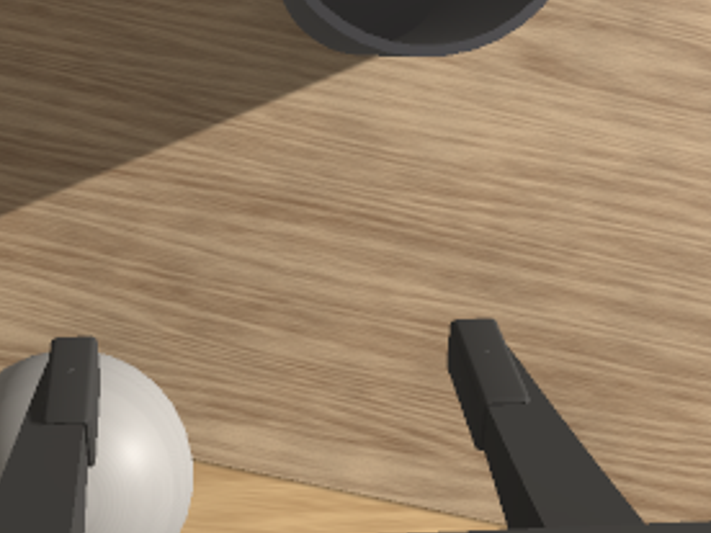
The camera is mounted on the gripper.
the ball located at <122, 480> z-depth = 32.1cm.
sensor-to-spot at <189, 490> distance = 34.7cm.
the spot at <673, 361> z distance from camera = 42.1cm.
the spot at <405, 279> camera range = 40.4cm.
